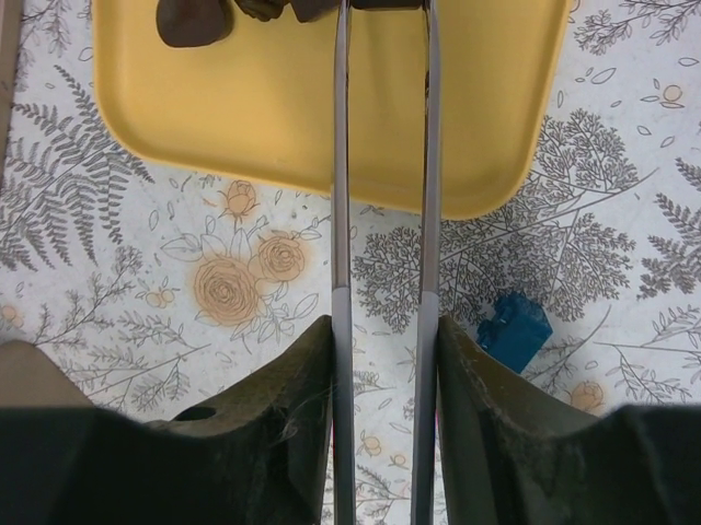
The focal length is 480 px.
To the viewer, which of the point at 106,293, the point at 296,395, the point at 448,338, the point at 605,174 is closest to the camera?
the point at 296,395

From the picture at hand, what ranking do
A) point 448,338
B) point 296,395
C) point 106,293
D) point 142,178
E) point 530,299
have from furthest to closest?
point 106,293, point 142,178, point 530,299, point 448,338, point 296,395

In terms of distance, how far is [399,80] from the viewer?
0.23 meters

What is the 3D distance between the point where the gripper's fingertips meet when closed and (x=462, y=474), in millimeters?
64

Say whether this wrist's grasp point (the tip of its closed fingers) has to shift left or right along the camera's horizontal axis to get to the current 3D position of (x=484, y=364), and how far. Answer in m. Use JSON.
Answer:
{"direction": "right", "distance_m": 0.017}

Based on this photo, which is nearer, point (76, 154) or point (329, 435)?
point (329, 435)

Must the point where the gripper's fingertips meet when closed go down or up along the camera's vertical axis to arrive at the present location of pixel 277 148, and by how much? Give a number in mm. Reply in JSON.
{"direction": "up", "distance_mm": 79}

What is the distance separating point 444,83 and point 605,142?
0.08 meters

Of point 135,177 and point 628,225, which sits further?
point 135,177

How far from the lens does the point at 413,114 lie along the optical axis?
23.0 cm

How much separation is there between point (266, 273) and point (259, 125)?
8.1 cm

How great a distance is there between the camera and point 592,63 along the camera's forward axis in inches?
8.25

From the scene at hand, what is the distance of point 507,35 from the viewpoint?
0.692ft

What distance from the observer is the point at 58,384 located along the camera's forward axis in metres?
0.32

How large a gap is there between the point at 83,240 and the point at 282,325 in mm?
130

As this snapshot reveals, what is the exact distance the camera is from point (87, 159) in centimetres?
27.8

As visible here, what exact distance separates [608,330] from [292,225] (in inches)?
7.04

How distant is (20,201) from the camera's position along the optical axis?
296 mm

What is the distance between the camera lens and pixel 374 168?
0.791ft

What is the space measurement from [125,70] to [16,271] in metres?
0.15

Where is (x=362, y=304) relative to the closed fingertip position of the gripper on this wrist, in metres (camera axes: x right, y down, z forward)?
(-0.004, 0.004, 0.118)

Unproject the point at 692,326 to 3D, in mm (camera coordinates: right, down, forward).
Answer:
(177, 33, 230)

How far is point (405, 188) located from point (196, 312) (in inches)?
5.79

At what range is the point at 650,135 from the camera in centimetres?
21.2

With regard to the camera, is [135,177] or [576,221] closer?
[576,221]

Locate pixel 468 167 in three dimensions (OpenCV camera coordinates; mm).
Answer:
(58, -47, 231)

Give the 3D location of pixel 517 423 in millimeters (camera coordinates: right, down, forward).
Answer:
(23, 22, 63)
